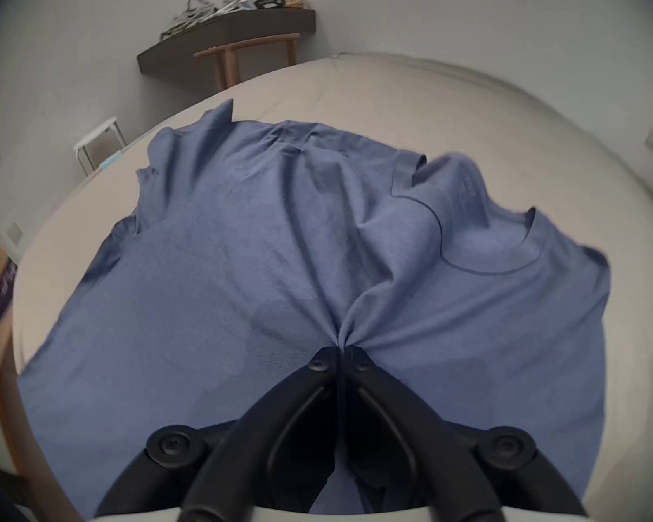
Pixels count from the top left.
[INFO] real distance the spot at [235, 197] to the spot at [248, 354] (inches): 4.6
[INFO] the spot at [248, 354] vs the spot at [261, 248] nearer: spot at [248, 354]
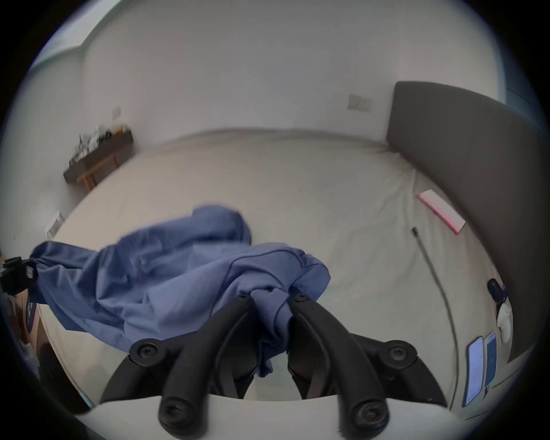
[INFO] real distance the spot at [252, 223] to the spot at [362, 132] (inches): 45.0
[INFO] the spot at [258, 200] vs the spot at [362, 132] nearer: spot at [258, 200]
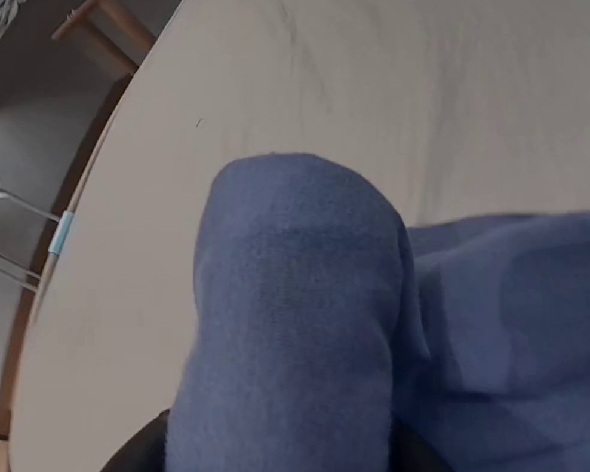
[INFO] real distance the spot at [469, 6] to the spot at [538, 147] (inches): 5.8
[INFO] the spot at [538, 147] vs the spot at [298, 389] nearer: spot at [298, 389]
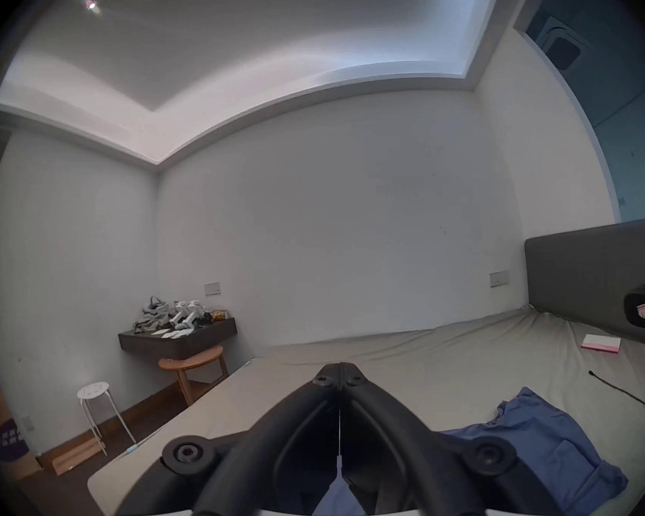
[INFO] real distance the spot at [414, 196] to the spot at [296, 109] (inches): 47.4
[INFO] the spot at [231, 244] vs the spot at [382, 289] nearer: spot at [382, 289]
